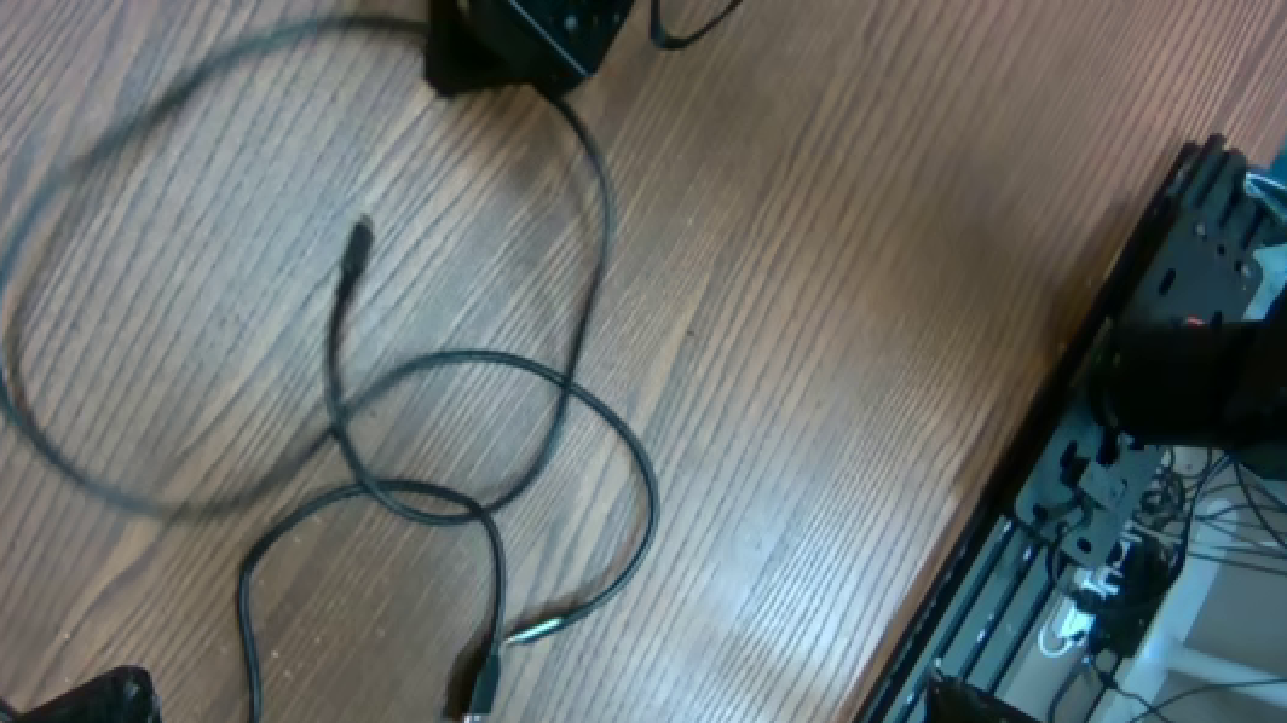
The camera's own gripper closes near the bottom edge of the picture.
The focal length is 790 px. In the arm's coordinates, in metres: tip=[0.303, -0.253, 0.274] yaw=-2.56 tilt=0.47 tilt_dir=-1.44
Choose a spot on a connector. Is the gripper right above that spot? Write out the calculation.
Connector: at (487, 678)
Going straight down, the gripper lands at: (420, 485)
Offset right in the picture ≈ 0.031 m
Offset up in the picture ≈ -0.091 m
Picture right, in the arm's axes = (cos(yaw), sin(yaw)) = (cos(-2.56), sin(-2.56)) = (-0.836, -0.549)
Picture up, in the arm's axes = (-sin(yaw), cos(yaw)) = (0.549, -0.836)
Move = offset right × picture right + offset up × picture up = 0.031 × (-0.836, -0.549) + (-0.091) × (0.549, -0.836) = (-0.076, 0.059) m
Target = tip + move = (0.303, -0.253) + (-0.076, 0.059) = (0.227, -0.194) m
Length of the move = √((-0.076)² + 0.059²) = 0.096 m
Lined up (within 0.02 m)? 0.096 ≥ 0.02, so no
